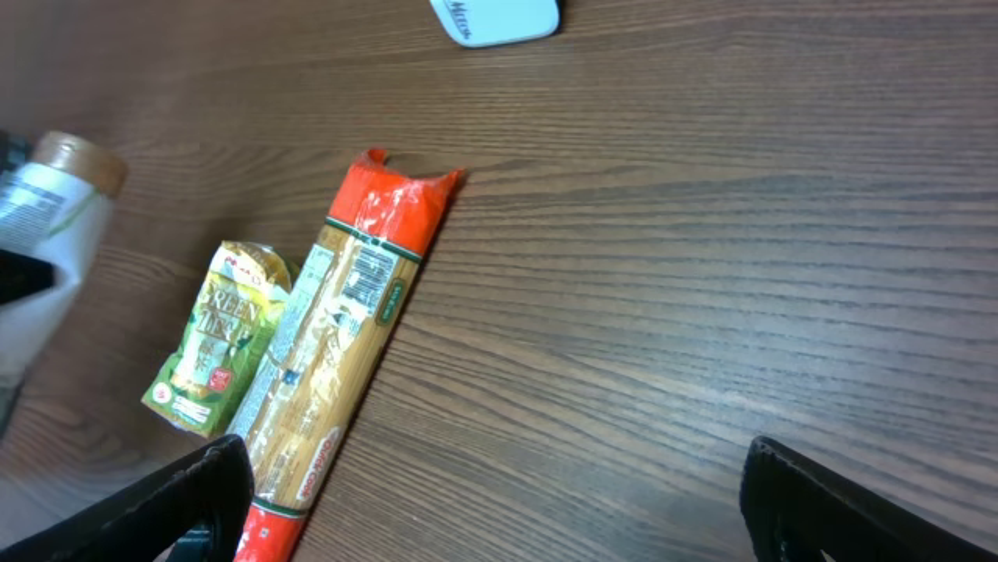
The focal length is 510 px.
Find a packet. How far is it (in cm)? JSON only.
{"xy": [203, 381], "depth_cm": 34.4}
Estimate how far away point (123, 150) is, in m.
0.576
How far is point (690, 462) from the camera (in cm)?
25.1
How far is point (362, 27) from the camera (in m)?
0.456
